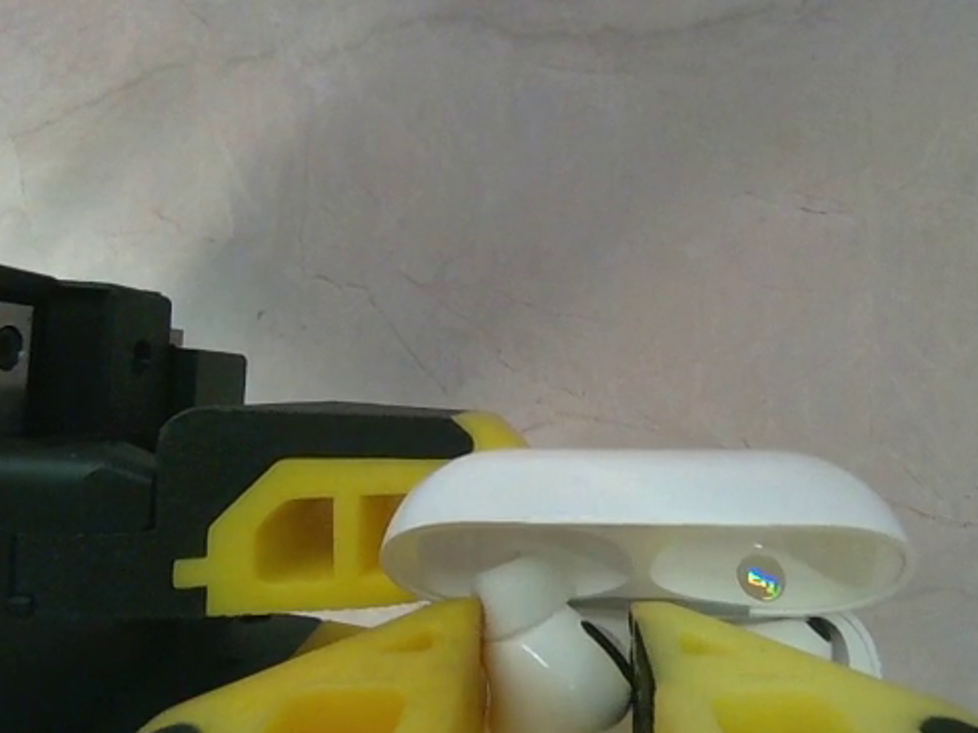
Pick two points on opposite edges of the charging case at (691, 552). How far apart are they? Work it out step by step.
True size ≈ 5.8 cm
Opposite edges: (390, 526), (909, 571)
Apparent size = √((909 − 390)² + (571 − 526)²) = 521 px
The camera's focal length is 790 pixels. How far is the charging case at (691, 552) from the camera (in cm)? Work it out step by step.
Distance from the camera = focal length × true size ÷ apparent size = 790 × 5.8 ÷ 521 = 8.8 cm
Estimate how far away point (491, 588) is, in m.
0.091
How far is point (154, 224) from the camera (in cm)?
37.7
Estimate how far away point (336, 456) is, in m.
0.100
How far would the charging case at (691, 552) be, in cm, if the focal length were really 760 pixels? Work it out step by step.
Distance from the camera = focal length × true size ÷ apparent size = 760 × 5.8 ÷ 521 = 8.5 cm
